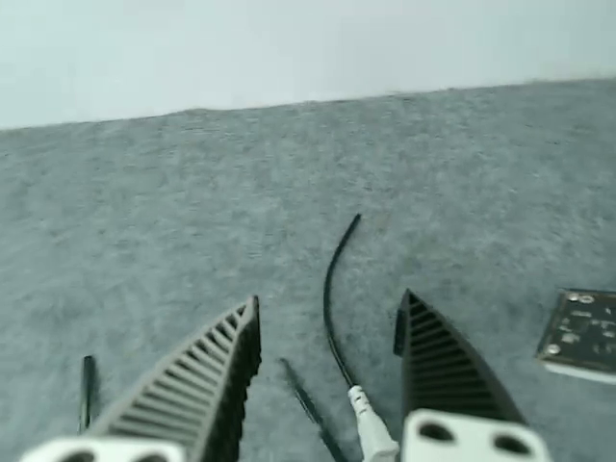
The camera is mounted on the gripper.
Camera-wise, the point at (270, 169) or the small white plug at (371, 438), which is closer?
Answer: the small white plug at (371, 438)
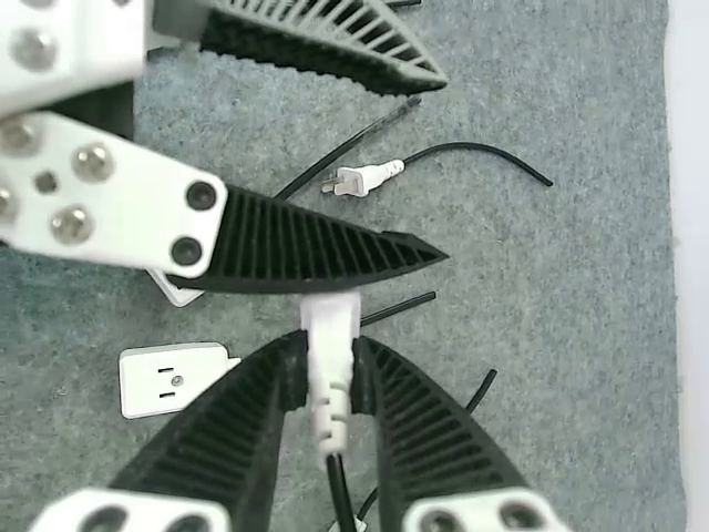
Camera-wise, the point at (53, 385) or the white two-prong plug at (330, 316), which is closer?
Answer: the white two-prong plug at (330, 316)
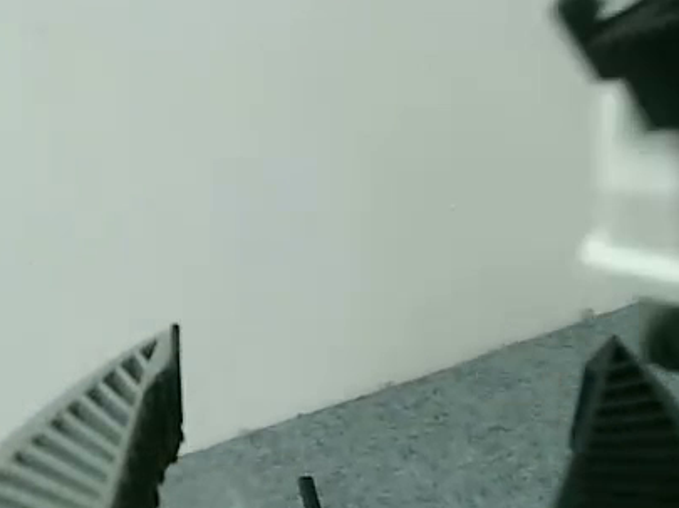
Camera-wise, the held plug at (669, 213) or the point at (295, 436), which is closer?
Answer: the held plug at (669, 213)
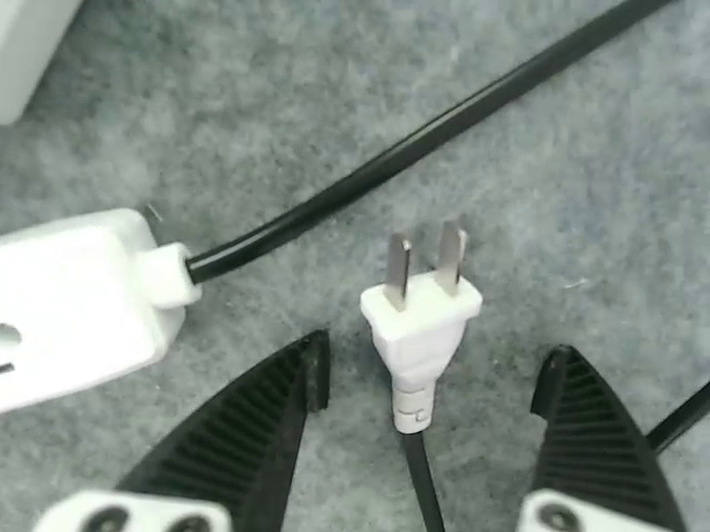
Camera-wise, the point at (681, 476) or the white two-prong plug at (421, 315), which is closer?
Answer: the white two-prong plug at (421, 315)
